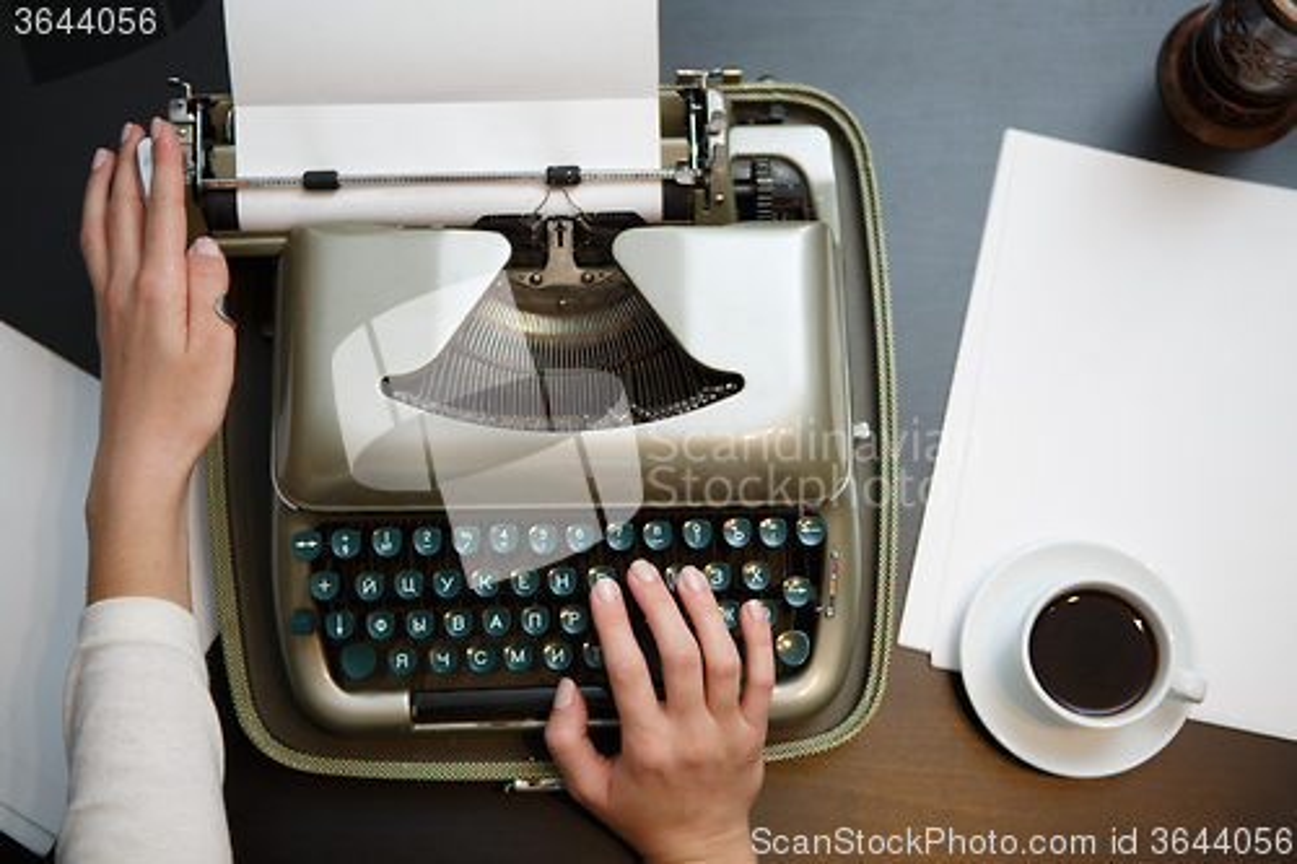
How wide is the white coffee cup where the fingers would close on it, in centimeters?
7.4 cm
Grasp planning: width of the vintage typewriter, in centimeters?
30.7 cm
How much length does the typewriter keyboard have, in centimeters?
27.0 cm
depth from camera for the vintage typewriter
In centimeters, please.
54.1 cm
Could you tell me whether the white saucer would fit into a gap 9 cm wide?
no
